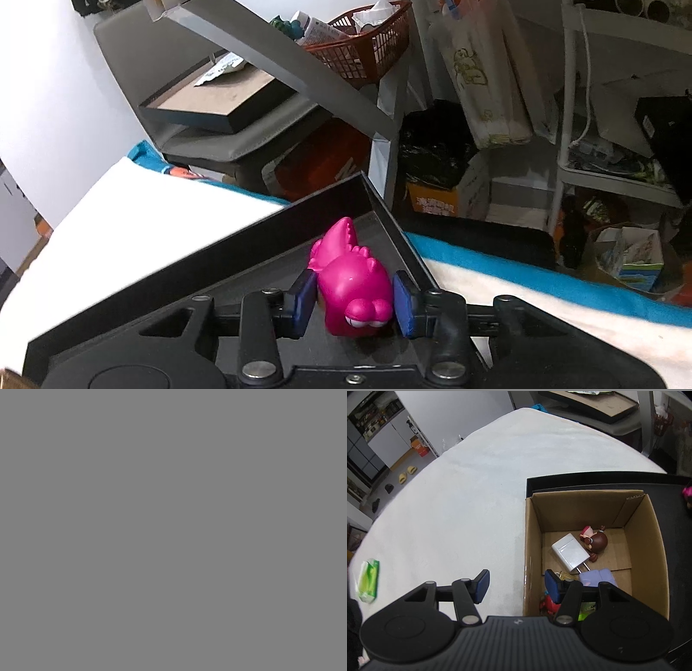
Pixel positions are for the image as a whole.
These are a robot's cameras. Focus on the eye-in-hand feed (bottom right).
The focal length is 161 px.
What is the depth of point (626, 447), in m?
0.290
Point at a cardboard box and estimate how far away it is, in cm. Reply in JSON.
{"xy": [648, 528], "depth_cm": 14.0}
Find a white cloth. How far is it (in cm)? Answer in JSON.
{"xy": [467, 488], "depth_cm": 36.2}
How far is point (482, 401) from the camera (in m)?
1.046
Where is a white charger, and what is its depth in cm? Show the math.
Location: (570, 554)
Edge pixels: (559, 559), (580, 544)
Apparent size = √((580 − 559)² + (559 − 544)²) = 26 px
Real size ≈ 3.5 cm
Distance = focal length × real size ÷ apparent size = 161 × 3.5 ÷ 26 = 21.7 cm
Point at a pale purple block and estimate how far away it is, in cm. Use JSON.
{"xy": [598, 577], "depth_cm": 16.4}
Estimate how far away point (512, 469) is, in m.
0.350
